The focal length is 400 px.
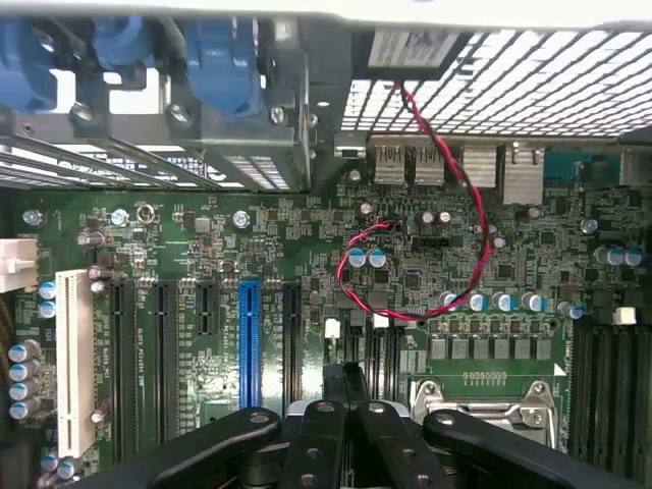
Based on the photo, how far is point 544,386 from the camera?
0.657 ft

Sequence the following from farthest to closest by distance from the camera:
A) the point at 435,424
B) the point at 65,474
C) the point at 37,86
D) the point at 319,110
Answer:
the point at 65,474, the point at 319,110, the point at 435,424, the point at 37,86

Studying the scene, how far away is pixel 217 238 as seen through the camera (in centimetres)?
19.5

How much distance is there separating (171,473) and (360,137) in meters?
0.132

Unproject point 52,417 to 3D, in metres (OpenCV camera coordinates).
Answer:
(-0.134, 0.083, 0.195)

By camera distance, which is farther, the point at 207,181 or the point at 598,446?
the point at 598,446

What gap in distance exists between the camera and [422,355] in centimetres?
19.9

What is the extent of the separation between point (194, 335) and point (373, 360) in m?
0.089

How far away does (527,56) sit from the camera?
0.087 m

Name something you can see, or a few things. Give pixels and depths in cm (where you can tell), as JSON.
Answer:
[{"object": "red-and-black wire", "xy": [485, 248]}, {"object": "motherboard", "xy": [306, 254], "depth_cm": 19.6}]

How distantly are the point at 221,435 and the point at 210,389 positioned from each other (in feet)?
0.380

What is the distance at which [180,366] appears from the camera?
0.197 metres

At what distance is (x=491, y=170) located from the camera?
168 mm

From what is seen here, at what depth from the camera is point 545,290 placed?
0.199 metres

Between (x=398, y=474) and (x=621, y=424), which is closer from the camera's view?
(x=398, y=474)

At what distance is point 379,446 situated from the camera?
3.38 inches

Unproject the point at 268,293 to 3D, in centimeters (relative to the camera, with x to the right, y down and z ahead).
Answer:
(-2.8, 2.2, 19.7)

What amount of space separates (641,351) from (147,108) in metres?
0.242
